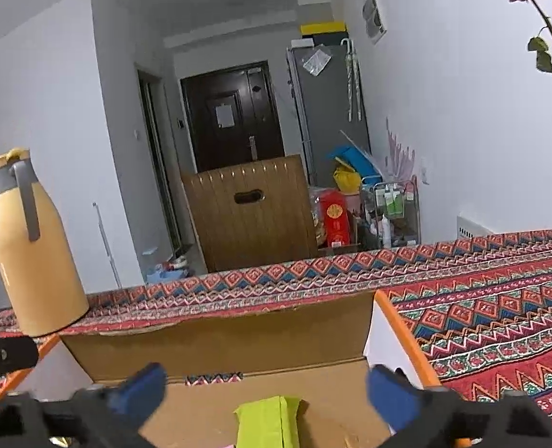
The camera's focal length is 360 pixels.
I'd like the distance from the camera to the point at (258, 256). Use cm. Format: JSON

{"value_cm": 114.3}

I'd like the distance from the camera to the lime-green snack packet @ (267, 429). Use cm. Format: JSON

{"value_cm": 20.2}

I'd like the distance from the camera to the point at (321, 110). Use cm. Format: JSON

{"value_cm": 291.0}

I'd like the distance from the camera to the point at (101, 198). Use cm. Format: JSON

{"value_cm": 263.6}

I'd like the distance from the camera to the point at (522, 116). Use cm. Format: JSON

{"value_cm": 83.2}

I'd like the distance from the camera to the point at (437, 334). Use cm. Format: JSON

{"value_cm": 33.1}

